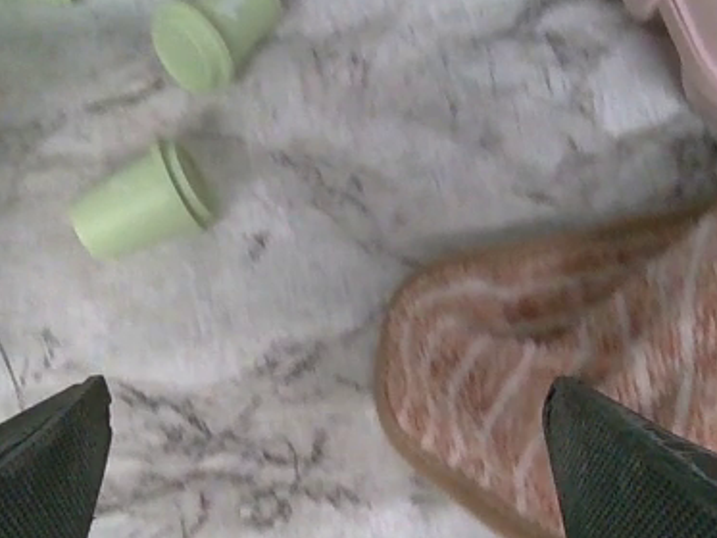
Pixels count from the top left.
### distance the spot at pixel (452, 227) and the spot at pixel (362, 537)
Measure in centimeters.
~11.4 cm

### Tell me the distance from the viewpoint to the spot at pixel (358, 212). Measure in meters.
~0.280 m

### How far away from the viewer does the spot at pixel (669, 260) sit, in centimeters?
~21.2 cm

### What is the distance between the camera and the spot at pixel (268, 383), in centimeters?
~25.9 cm

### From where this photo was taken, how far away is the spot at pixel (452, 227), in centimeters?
~27.8 cm

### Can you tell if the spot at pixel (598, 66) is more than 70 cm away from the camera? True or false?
false

